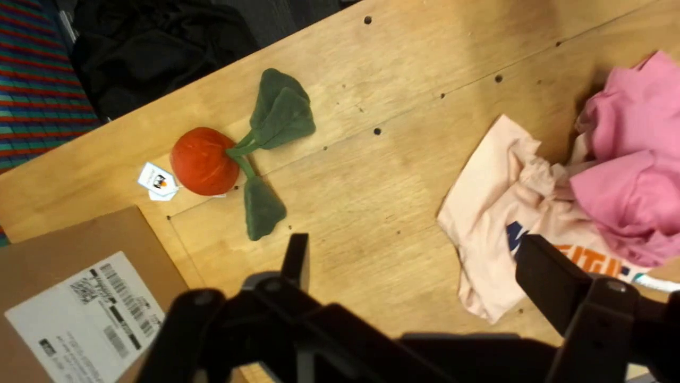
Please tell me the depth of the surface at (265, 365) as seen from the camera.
About 115 mm.
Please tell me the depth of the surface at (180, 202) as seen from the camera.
About 518 mm.
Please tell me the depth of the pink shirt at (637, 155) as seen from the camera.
About 392 mm.
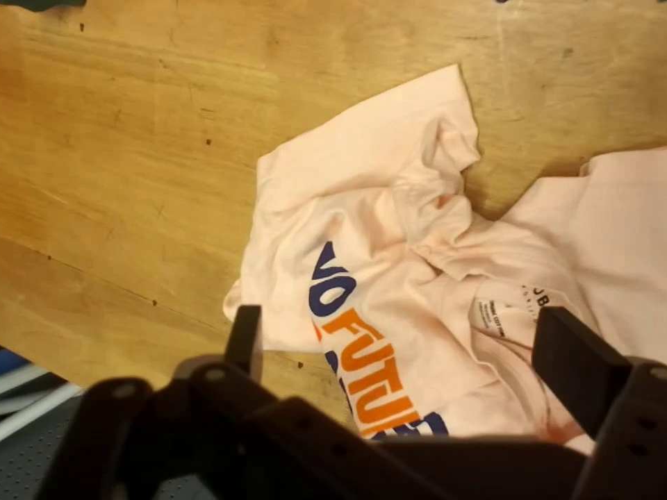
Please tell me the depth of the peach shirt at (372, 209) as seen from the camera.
About 328 mm.
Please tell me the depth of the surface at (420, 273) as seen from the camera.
About 323 mm.
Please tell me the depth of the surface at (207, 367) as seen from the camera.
About 114 mm.
